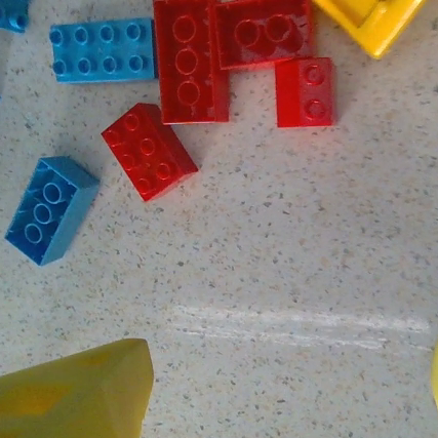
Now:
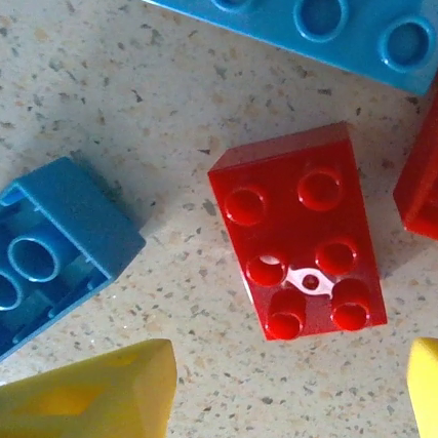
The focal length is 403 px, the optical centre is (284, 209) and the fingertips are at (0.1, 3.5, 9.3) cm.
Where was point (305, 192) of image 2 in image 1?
[127, 124]
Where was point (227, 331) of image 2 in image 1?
[148, 225]
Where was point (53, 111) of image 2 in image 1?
[58, 142]
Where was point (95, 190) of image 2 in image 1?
[77, 167]
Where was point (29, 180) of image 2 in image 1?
[46, 159]
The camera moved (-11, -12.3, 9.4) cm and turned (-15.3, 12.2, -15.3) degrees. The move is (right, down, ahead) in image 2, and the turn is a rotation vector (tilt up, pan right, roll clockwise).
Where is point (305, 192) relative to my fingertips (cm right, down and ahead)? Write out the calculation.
Match in image 1: (127, 124)
Lens distortion: small
With the camera's turn undone = (127, 124) rotated by (15.3, -12.2, 15.3) degrees = (43, -80)
Disparity in y = -80 - 192 = -272 px
Pixels from centre = -80 - 209 = -289 px
Depth = (focal length * move down - pixels from centre * move ahead) / disparity = (403 * (-12.3) - (-289) * 9.4) / (-272) = (-4956.9 - (-2716.6)) / (-272) = -2240.3 / (-272) = 8.2 cm
Right of the camera = (x - centre x) * depth / focal length = (305 - 284) * 8.2 / 403 = 0.4 cm
Down from the camera = (y - centre y) * depth / focal length = (192 - 209) * 8.2 / 403 = -0.3 cm
Offset = (right, down, depth) - fingertips = (0.4, -0.3, 8.2) - (0.1, 3.5, 9.3) = (0.3, -3.8, -1.1) cm
Is that point where the fingertips would close? no
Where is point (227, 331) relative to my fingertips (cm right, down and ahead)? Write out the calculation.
Match in image 1: (148, 225)
Lens distortion: small
With the camera's turn undone = (148, 225) rotated by (15.3, -12.2, 15.3) degrees = (52, 57)
Disparity in y = 57 - 331 = -274 px
Pixels from centre = 57 - 209 = -152 px
Depth = (focal length * move down - pixels from centre * move ahead) / disparity = (403 * (-12.3) - (-152) * 9.4) / (-274) = (-4956.9 - (-1428.8)) / (-274) = -3528.1 / (-274) = 12.9 cm
Right of the camera = (x - centre x) * depth / focal length = (227 - 284) * 12.9 / 403 = -1.8 cm
Down from the camera = (y - centre y) * depth / focal length = (331 - 209) * 12.9 / 403 = 3.9 cm
Offset = (right, down, depth) - fingertips = (-1.8, 3.9, 12.9) - (0.1, 3.5, 9.3) = (-1.9, 0.4, 3.6) cm
Is that point where the fingertips would close? no
